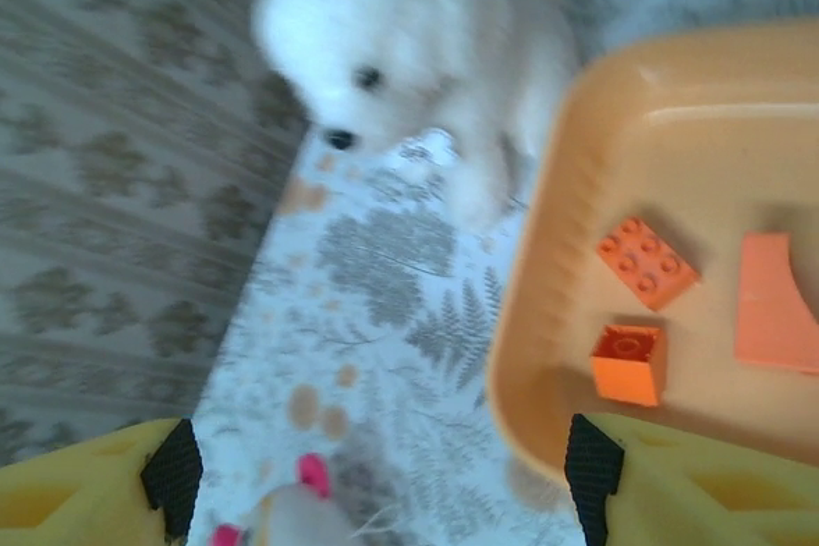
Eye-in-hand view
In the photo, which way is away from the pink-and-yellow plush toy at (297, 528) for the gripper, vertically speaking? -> Up
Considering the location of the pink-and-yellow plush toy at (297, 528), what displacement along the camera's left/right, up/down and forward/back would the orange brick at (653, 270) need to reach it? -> 206 mm left, then 168 mm down, then 44 mm forward
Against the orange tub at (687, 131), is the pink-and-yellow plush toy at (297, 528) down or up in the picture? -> Down
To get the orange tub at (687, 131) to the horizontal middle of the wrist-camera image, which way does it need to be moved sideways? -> Left
